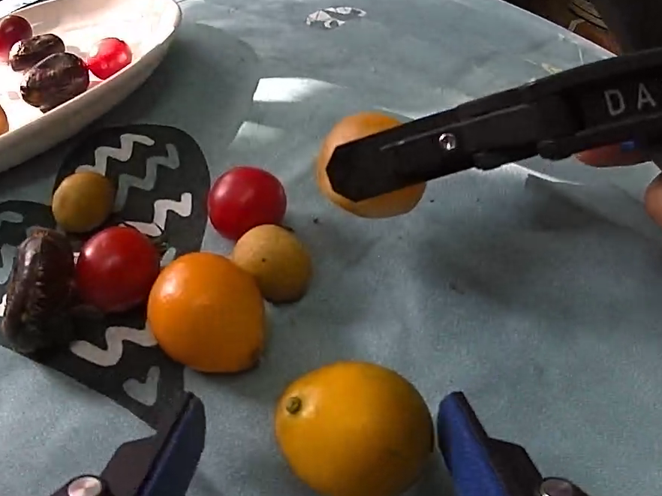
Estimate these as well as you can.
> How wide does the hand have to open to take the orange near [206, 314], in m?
To grasp the orange near [206, 314], the gripper must open about 0.035 metres.
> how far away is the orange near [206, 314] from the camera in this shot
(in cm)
In this image, the depth of the orange near [206, 314] is roughly 12.8 centimetres.
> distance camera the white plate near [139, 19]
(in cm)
The distance from the camera to the white plate near [139, 19] is 29.5 centimetres.
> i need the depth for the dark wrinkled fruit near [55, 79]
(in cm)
Relative to the camera, the dark wrinkled fruit near [55, 79] sits at a depth of 21.4 centimetres.
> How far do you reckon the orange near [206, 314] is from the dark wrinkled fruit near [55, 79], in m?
The distance separating the orange near [206, 314] and the dark wrinkled fruit near [55, 79] is roughly 0.192 metres.
